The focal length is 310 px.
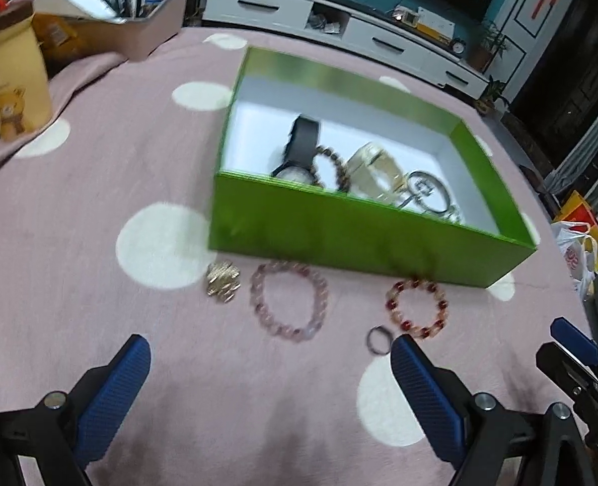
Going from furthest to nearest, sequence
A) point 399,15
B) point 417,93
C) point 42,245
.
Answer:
point 399,15, point 417,93, point 42,245

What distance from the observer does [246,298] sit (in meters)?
0.194

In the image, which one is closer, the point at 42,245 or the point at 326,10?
the point at 42,245

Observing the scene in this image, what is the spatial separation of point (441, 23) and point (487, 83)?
56.8 cm

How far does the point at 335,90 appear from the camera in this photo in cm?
31.0

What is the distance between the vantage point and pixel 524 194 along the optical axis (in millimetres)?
468

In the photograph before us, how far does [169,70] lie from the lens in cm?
32.9

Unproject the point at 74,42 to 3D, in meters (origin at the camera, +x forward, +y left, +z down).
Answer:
(0.249, 0.274, -0.260)

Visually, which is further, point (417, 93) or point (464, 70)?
point (464, 70)

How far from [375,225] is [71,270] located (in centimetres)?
19.9

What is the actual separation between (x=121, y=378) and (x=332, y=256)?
16.0 cm

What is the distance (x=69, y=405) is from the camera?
0.055 meters

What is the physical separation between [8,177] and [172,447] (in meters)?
0.256

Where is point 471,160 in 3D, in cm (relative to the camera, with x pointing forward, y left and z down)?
(31.6, -20.6, -9.6)

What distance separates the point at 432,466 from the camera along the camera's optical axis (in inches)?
6.33

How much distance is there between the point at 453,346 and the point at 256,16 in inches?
73.52

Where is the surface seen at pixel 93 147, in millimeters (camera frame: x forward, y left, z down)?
(223, 182, -88)

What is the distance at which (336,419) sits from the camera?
0.544ft

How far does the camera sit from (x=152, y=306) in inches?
6.70

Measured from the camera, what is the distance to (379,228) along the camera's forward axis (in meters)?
0.189

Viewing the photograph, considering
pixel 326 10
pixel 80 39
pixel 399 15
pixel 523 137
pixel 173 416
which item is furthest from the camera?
pixel 523 137

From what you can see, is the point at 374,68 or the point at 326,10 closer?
the point at 374,68

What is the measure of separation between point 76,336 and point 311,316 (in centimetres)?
15.1
